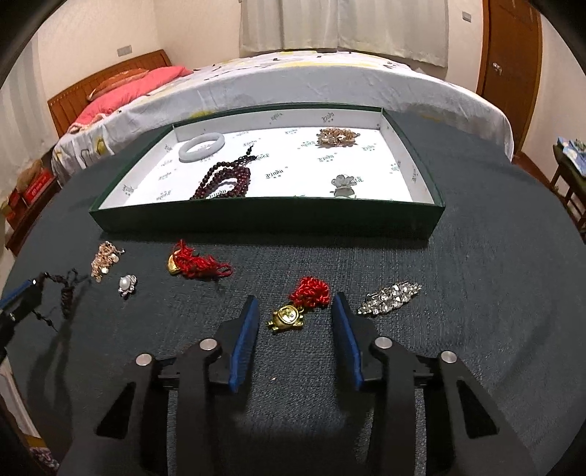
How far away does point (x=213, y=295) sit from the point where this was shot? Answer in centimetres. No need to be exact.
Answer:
14
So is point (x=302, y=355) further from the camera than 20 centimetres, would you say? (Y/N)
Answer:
N
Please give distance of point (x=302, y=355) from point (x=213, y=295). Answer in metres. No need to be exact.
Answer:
0.07
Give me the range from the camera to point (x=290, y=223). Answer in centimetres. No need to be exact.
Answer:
15
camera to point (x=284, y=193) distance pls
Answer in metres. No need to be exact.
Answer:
0.19
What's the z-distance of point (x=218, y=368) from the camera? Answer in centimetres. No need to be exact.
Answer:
7
